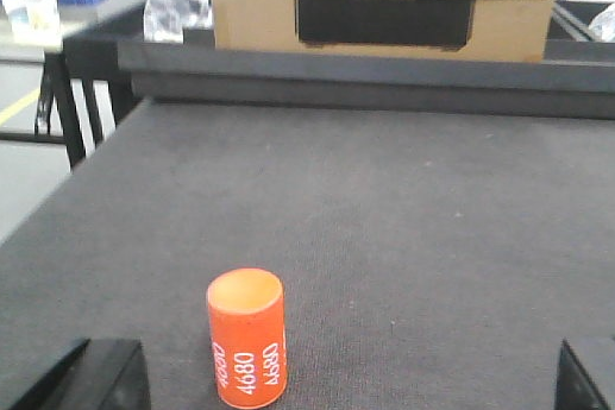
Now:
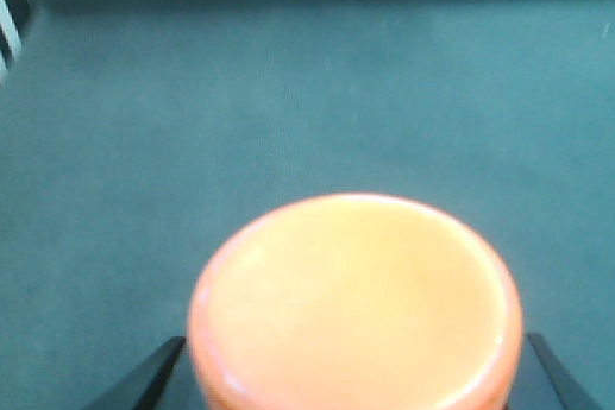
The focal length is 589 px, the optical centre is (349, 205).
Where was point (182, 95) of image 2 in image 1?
[271, 181]
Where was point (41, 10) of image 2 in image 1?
[143, 101]
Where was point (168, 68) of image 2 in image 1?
[259, 156]
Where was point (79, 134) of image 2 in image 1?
[158, 208]
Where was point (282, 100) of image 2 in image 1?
[377, 193]
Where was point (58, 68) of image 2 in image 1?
[150, 149]
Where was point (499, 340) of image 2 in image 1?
moved
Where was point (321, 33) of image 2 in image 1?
[421, 137]
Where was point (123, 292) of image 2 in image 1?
[173, 375]
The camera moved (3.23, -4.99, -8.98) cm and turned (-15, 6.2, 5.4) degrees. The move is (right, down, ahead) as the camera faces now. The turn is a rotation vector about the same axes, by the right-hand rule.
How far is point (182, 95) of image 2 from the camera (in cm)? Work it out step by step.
In image 1: (271, 181)
Lens distortion: small
With the camera's turn undone = (271, 181) rotated by (15, -6.2, -5.4) degrees = (190, 30)
Disparity in y = 30 - 95 = -65 px
Pixels from centre = 30 - 205 = -175 px
Depth = (focal length * move down - pixels from centre * move ahead) / disparity = (589 * (-4.99) - (-175) * (-8.98)) / (-65) = (-2939.11 - 1571.5) / (-65) = -4510.61 / (-65) = 69.4 cm
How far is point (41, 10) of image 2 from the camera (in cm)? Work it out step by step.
In image 1: (143, 101)
Lens distortion: small
With the camera's turn undone = (143, 101) rotated by (15, -6.2, -5.4) degrees = (29, -53)
Disparity in y = -53 - 10 = -63 px
Pixels from centre = -53 - 205 = -258 px
Depth = (focal length * move down - pixels from centre * move ahead) / disparity = (589 * (-4.99) - (-258) * (-8.98)) / (-63) = (-2939.11 - 2316.84) / (-63) = -5255.95 / (-63) = 83.4 cm
